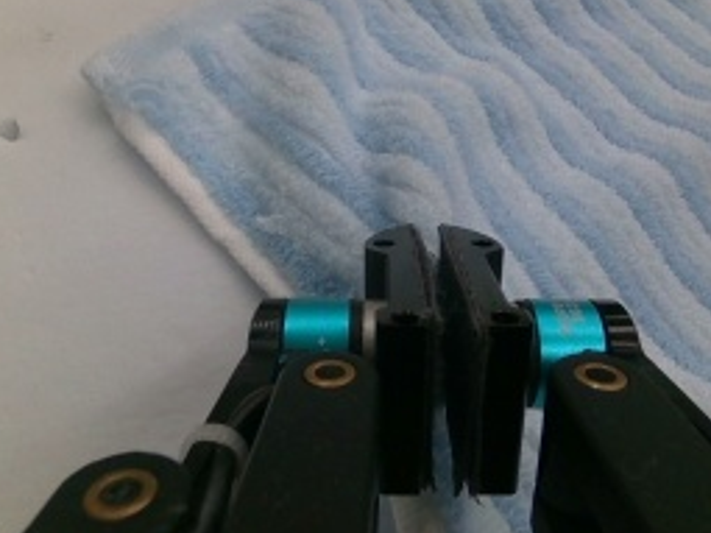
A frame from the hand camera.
Input: Tell me if the point at (232, 400) is beyond 0.03 meters from the camera. Return JSON.
Output: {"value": true}
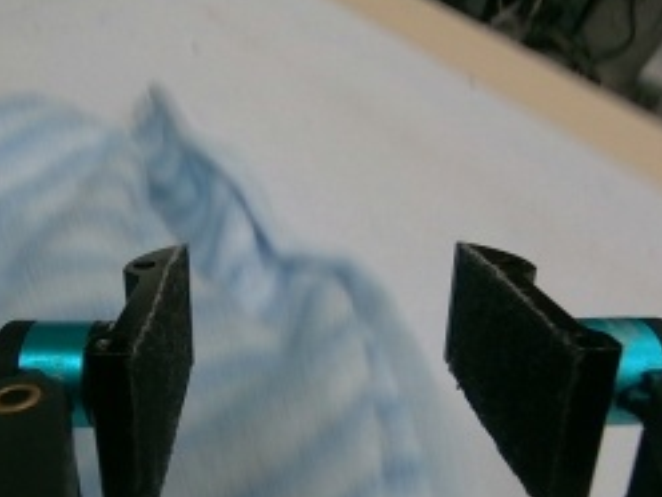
Input: Tell me if the point at (516, 108) is beyond 0.1 meters from the camera. Return JSON.
Output: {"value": true}
